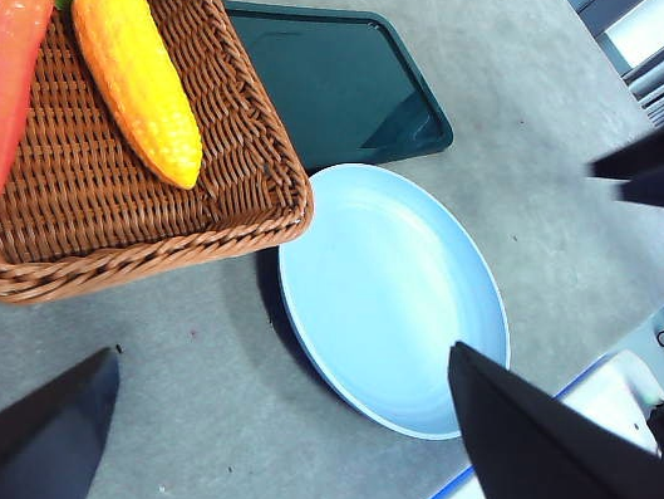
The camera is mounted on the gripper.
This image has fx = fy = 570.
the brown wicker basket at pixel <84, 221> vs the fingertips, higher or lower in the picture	higher
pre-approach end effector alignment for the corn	left by 0.086 m, up by 0.036 m
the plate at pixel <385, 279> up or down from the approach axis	down
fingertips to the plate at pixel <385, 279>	0.317 m
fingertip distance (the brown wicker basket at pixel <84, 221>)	0.224 m
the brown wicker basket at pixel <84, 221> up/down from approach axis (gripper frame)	down by 0.039 m
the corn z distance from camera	0.324 m
